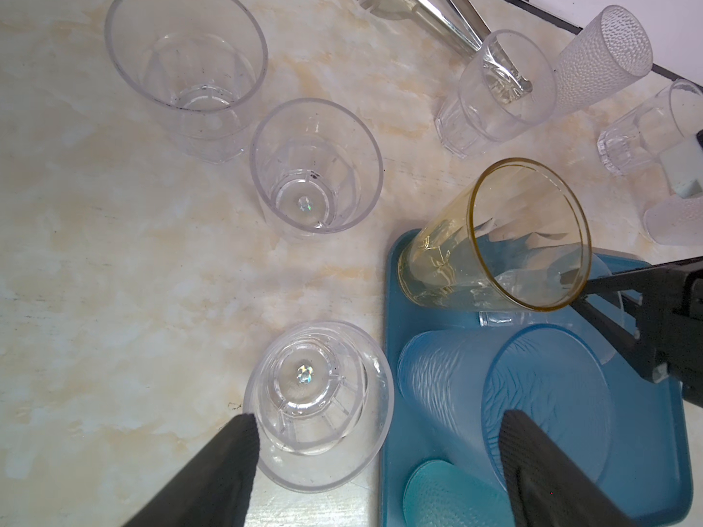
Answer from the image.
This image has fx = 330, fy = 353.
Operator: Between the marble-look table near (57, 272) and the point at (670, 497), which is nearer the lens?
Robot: the marble-look table near (57, 272)
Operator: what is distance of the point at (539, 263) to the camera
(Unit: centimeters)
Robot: 20.4 cm
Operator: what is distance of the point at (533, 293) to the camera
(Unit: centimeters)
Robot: 18.7 cm
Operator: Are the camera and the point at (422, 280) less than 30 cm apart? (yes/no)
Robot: yes
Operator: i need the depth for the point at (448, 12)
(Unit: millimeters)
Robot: 354 mm
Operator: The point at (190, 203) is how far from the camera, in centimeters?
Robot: 26.2 cm
